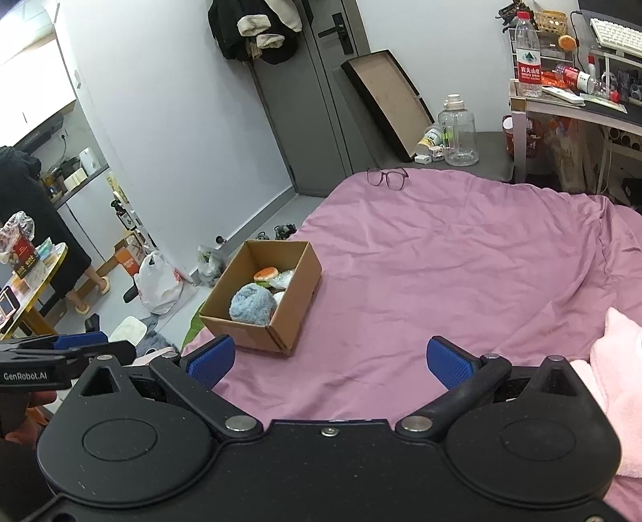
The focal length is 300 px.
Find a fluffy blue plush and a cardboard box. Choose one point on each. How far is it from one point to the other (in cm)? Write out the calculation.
Fluffy blue plush: pixel (252, 303), depth ≈ 48.2 cm
Cardboard box: pixel (277, 337), depth ≈ 45.5 cm
Difference across the image ≈ 6.7 cm
Depth difference = 48.2 − 45.5 = 2.7 cm
Distance = √(difference across the image² + depth difference²) = √(6.7² + 2.7²) = 7.2 cm
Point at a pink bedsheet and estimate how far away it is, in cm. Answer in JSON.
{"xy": [518, 272], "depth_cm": 44.9}
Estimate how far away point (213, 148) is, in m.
1.455
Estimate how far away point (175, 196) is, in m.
1.358
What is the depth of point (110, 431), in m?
0.042
